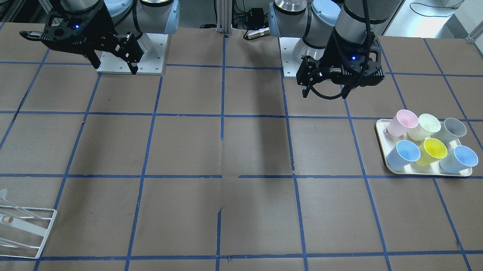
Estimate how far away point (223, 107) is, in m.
0.99
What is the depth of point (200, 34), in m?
1.17
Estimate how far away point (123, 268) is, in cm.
70.8
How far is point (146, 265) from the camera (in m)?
0.71
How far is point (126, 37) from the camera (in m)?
0.52
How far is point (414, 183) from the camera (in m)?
0.87
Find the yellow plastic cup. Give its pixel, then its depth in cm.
(432, 149), 89.1 cm
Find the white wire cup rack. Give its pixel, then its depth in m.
(24, 232), 0.737 m
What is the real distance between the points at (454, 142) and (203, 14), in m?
2.06
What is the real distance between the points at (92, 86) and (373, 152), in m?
1.07
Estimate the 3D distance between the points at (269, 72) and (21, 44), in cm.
104.1
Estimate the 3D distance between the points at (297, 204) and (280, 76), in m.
0.53
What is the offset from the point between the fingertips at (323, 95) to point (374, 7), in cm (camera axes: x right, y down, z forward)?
0.7, -9.3, -22.4
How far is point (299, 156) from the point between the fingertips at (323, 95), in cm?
33.2
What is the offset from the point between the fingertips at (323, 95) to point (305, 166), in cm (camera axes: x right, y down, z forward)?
2.4, 19.6, 27.0
